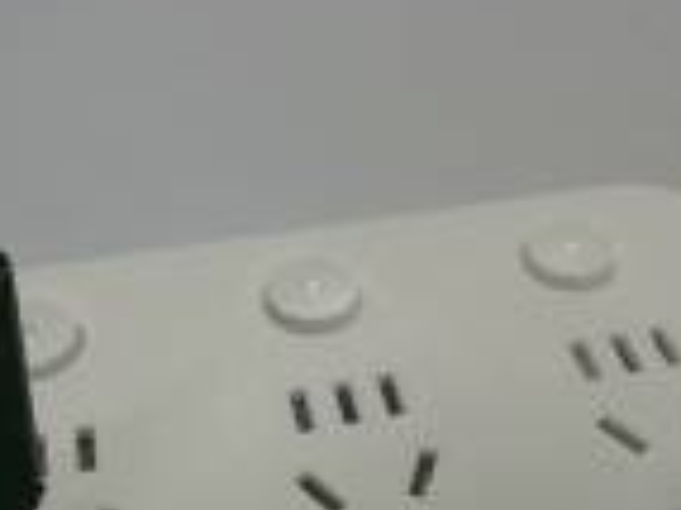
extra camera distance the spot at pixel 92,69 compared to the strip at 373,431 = 0.137 m
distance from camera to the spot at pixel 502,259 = 0.168 m
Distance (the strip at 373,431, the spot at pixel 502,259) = 0.042 m
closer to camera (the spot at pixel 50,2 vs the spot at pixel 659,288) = The spot at pixel 659,288
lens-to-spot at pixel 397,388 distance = 0.146 m
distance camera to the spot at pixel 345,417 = 0.144 m
